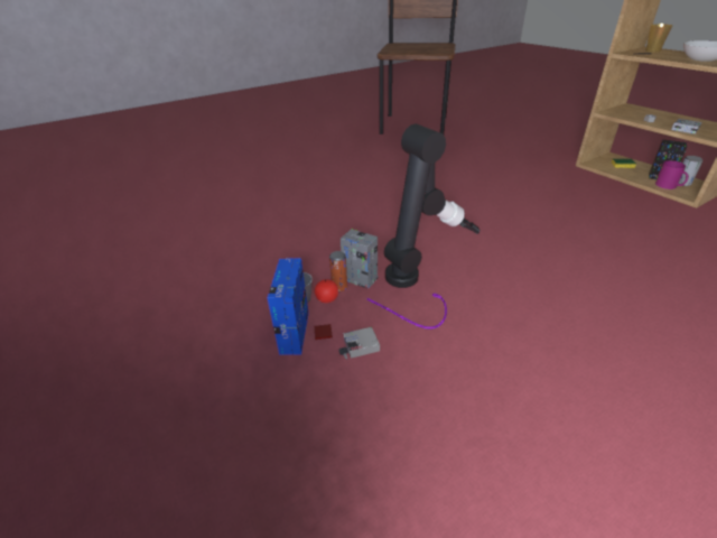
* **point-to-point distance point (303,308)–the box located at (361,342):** 0.20 meters
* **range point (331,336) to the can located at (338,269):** 0.23 meters
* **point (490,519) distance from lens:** 0.81 meters
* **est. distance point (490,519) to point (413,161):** 0.89 meters
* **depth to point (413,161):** 1.19 meters
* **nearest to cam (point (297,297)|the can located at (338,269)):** point (297,297)
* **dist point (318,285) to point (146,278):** 0.65 meters
